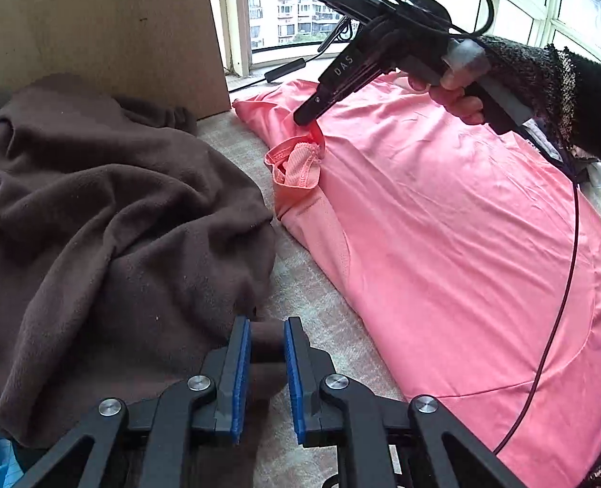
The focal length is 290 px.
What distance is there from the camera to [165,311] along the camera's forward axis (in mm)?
115

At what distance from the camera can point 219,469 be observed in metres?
0.129

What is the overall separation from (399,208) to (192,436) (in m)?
0.236

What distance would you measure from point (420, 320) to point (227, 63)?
0.484 metres

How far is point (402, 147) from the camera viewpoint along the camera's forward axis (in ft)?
1.012

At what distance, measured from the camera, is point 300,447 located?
143 mm

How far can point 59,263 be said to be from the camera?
89 mm

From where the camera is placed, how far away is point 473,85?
0.602 feet

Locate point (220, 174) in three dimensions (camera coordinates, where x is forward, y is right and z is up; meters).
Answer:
(0.196, -0.055, 0.049)

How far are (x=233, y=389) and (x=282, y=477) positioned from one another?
0.109 meters

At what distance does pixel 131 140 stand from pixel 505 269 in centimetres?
30.6

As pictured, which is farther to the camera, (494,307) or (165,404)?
(494,307)

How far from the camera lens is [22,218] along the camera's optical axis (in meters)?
0.084

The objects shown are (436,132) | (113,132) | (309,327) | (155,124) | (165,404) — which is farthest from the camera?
(436,132)

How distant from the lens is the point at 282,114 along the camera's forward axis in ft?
1.039

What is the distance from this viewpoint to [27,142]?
99 millimetres

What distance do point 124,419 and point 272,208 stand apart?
0.700 ft

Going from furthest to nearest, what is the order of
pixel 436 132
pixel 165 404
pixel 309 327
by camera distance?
pixel 436 132
pixel 309 327
pixel 165 404

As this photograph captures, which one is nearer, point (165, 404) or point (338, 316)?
point (165, 404)

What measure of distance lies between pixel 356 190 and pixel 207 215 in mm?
145

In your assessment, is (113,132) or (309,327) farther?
(309,327)

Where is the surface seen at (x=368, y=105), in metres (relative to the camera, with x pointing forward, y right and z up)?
(0.353, 0.094, 0.183)

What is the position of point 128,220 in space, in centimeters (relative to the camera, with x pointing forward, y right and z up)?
(12.2, -8.1, 1.2)
